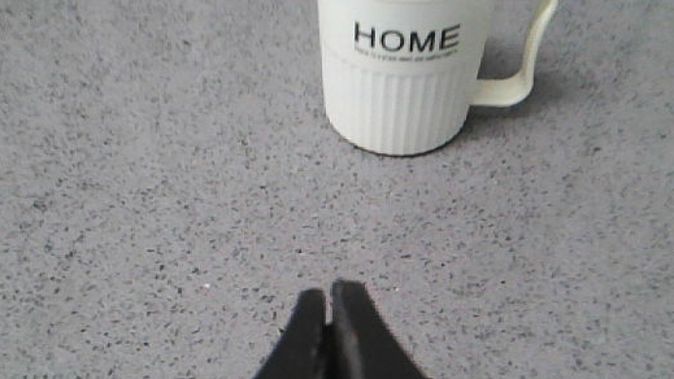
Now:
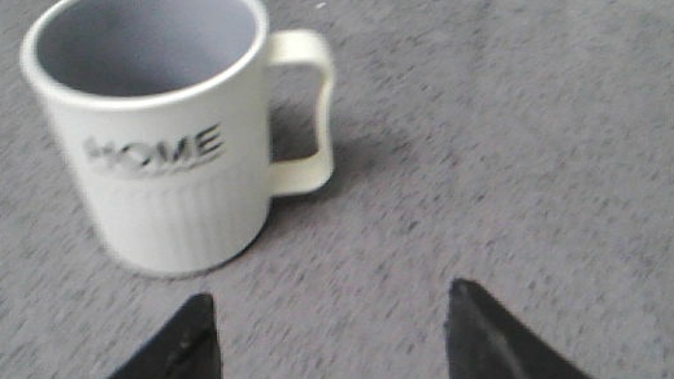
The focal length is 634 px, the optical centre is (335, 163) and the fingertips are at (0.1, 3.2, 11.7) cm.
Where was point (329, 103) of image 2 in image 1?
[543, 27]
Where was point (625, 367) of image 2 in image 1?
out of view
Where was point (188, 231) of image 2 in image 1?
[410, 117]
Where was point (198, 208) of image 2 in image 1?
[424, 97]
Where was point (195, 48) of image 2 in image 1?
out of view
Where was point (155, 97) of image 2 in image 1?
out of view
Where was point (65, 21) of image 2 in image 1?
out of view
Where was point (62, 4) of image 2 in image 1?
out of view
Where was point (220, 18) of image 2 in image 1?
out of view
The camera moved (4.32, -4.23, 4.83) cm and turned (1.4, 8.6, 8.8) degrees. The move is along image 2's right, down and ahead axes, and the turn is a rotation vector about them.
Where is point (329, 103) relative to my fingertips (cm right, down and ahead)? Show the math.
Same point in image 1: (543, 27)
Lens distortion: small
With the camera's turn undone = (543, 27) rotated by (-1.4, -8.6, -8.8) degrees = (421, 26)
Disparity in x = 421 - 329 = 92 px
Pixels from centre = 421 - 335 = 86 px
Depth = (focal length * move right - pixels from centre * move ahead) / disparity = (634 * 4.32 - 86 * 4.83) / 92 = (2738.88 - 415.38) / 92 = 2323.5 / 92 = 25.3 cm
Right of the camera = (x - centre x) * depth / focal length = (329 - 335) * 25.3 / 634 = -0.2 cm
Down from the camera = (y - centre y) * depth / focal length = (103 - 163) * 25.3 / 634 = -2.4 cm
From the fingertips = (right, down, depth) - fingertips = (-0.2, -2.4, 25.3) - (0.1, 3.2, 11.7) = (-0.3, -5.6, 13.6) cm
Would closing now pinch that exact spot? no
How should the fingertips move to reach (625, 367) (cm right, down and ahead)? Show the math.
Same point in image 1: out of view, so can't triangulate
Depth by eye ~ 23.2 cm
Right of the camera = (x - centre x) * depth / focal length = (625 - 335) * 23.2 / 634 = 10.6 cm
Down from the camera = (y - centre y) * depth / focal length = (367 - 163) * 23.2 / 634 = 7.5 cm
From the fingertips = (right, down, depth) - fingertips = (10.6, 7.5, 23.2) - (0.1, 3.2, 11.7) = (10.5, 4.3, 11.5) cm
Would closing now pinch that exact spot? no
